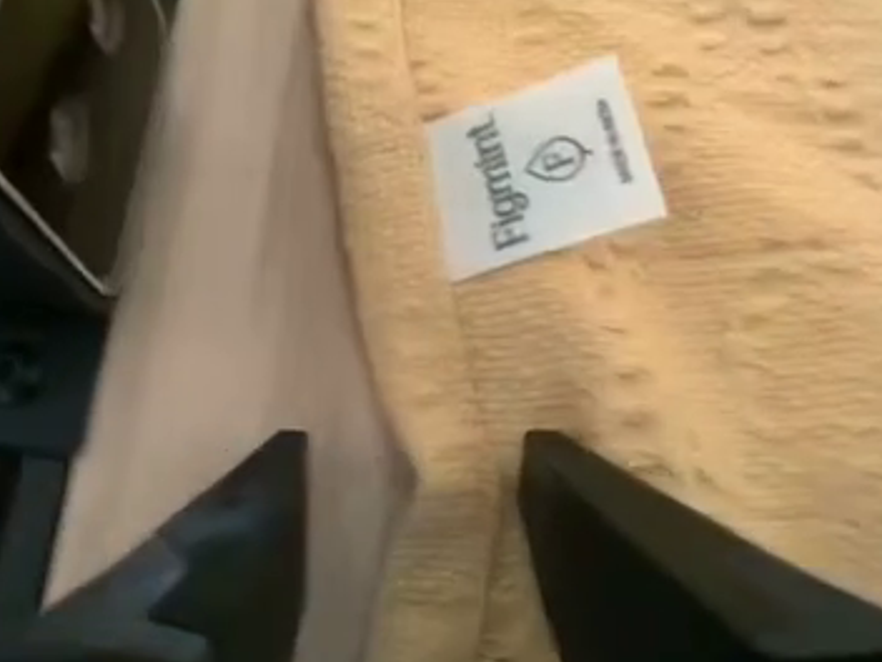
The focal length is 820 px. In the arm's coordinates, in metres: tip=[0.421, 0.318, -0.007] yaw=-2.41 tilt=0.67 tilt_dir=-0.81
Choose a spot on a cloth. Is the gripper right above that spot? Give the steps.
Cloth: at (840, 352)
Where the gripper would land: (424, 478)
Gap right in the picture ≈ 0.058 m
Gap up in the picture ≈ 0.017 m
Picture right, in the arm's axes = (cos(yaw), sin(yaw)) = (cos(-2.41), sin(-2.41)) = (-0.744, -0.668)
Picture up, in the arm's axes = (-sin(yaw), cos(yaw)) = (0.668, -0.744)
Move = gap right · picture right + gap up · picture up = 0.058 · (-0.744, -0.668) + 0.017 · (0.668, -0.744) = (-0.032, -0.051) m
New position = tip + move = (0.421, 0.318) + (-0.032, -0.051) = (0.389, 0.267) m
Distance to move = √((-0.032)² + (-0.051)²) = 0.060 m
Lined up (within 0.02 m)? 0.060 ≥ 0.02, so no
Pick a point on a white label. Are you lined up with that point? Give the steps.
White label: at (539, 154)
Where the gripper would land: (424, 478)
Gap right in the picture ≈ 0.019 m
Gap up in the picture ≈ 0.048 m
Picture right, in the arm's axes = (cos(yaw), sin(yaw)) = (cos(-2.41), sin(-2.41)) = (-0.744, -0.668)
Picture up, in the arm's axes = (-sin(yaw), cos(yaw)) = (0.668, -0.744)
Move = gap right · picture right + gap up · picture up = 0.019 · (-0.744, -0.668) + 0.048 · (0.668, -0.744) = (0.018, -0.048) m
New position = tip + move = (0.421, 0.318) + (0.018, -0.048) = (0.439, 0.270) m
Distance to move = √(0.018² + (-0.048)²) = 0.051 m
Lined up (within 0.02 m)? 0.051 ≥ 0.02, so no
